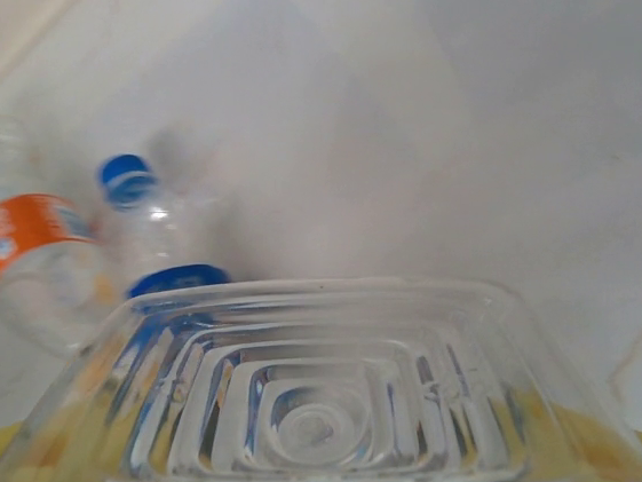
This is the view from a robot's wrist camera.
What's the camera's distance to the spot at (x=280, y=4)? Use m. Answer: 0.282 m
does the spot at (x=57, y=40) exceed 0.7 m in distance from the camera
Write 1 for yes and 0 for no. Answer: 0
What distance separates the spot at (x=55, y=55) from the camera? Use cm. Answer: 39.6 cm
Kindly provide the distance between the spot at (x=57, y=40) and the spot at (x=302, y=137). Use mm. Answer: 289 mm
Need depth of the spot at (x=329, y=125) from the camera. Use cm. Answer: 25.0 cm
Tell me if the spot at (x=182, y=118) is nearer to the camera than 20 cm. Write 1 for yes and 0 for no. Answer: 0
